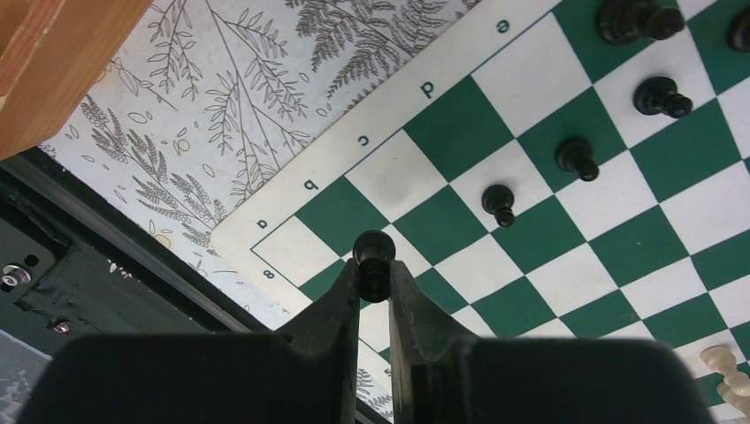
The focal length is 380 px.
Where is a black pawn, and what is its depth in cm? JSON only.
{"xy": [657, 99], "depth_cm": 15.2}
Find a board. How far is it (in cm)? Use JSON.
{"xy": [618, 262], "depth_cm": 20.7}
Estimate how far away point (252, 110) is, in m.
0.177
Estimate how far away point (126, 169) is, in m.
0.198
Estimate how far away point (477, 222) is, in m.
0.199
